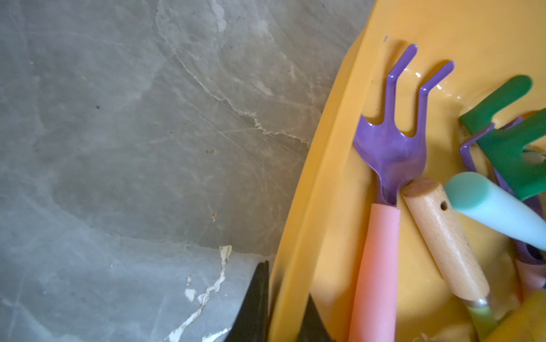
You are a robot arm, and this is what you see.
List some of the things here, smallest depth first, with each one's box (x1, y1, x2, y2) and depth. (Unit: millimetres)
wooden handled tool: [402, 178, 497, 340], 124 mm
purple garden fork: [349, 44, 454, 342], 136 mm

